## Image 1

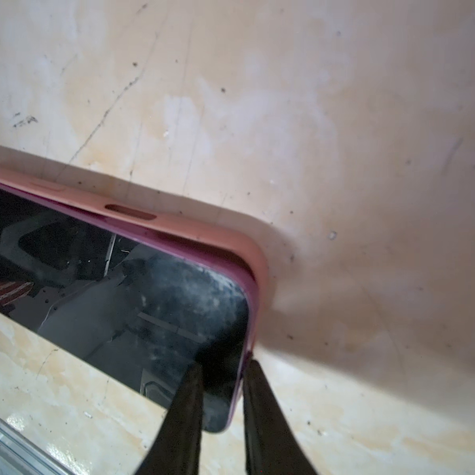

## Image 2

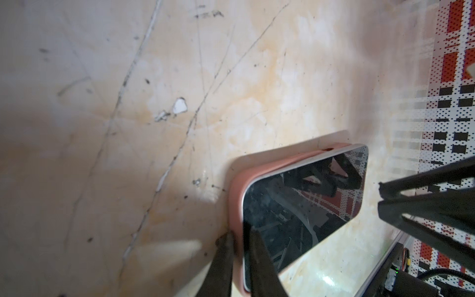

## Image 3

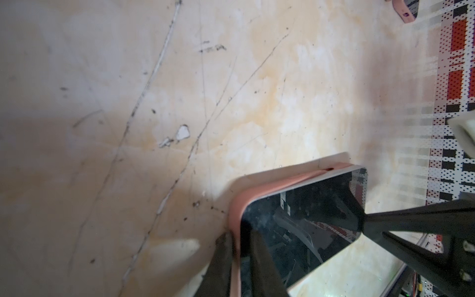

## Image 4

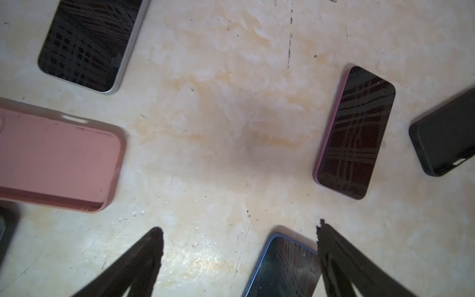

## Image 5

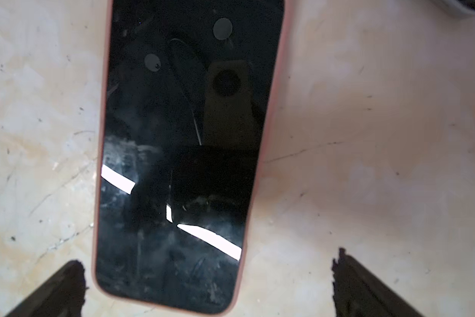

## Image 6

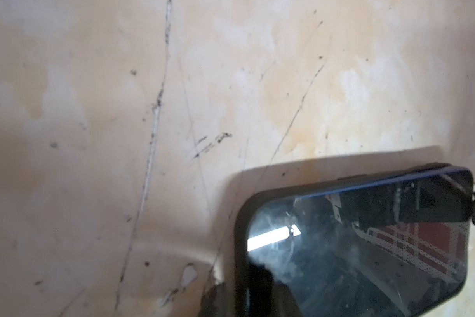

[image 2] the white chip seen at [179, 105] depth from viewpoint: 7.7 cm
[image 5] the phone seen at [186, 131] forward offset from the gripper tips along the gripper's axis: 4.2 cm
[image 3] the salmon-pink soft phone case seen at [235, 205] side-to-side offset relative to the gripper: 0.2 cm left
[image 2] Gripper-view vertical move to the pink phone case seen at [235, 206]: Up
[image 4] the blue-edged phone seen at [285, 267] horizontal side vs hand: Right
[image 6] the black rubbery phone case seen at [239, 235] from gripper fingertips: 2.3 cm
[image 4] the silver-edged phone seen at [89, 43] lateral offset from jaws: 14.6 cm left
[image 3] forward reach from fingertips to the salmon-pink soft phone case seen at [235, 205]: 1.1 cm
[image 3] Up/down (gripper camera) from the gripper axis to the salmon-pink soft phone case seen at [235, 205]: Up
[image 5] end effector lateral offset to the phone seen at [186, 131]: 0.9 cm left
